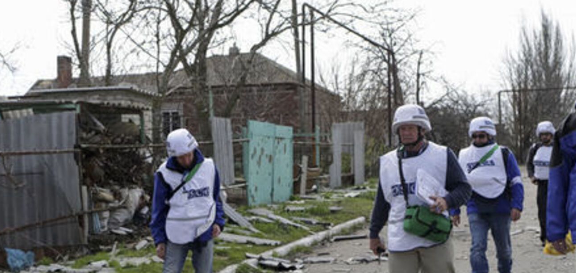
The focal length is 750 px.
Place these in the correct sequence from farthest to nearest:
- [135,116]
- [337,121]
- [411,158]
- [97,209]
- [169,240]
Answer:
[337,121] > [135,116] > [97,209] > [169,240] > [411,158]

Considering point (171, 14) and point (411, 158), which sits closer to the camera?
point (411, 158)

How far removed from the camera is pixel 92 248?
1208cm

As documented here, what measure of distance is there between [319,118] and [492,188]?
32.9 meters

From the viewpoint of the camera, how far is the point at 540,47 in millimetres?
58521

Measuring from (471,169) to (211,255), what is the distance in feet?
10.1

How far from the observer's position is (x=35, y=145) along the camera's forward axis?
1192 cm

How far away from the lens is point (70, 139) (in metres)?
11.8

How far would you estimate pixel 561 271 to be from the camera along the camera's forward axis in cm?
937

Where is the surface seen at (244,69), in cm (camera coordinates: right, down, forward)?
(-137, -212, 2371)

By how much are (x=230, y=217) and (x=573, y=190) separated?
10.4 meters

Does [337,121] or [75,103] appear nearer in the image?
[75,103]

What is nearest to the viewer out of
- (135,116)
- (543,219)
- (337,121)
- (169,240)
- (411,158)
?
(411,158)

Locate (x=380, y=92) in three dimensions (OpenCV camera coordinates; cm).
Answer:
(490, -234, 3965)

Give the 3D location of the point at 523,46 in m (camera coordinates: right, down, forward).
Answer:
(18.51, -7.14, 58.86)

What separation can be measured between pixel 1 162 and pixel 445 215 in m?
8.26

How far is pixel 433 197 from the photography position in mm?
5325

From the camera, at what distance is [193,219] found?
6764mm

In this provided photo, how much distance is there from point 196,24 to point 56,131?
10233mm

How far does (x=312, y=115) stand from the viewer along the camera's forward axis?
27.3 meters

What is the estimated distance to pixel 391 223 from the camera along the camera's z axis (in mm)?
5532

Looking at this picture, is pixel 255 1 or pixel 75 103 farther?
pixel 255 1

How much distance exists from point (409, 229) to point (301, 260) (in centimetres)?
659
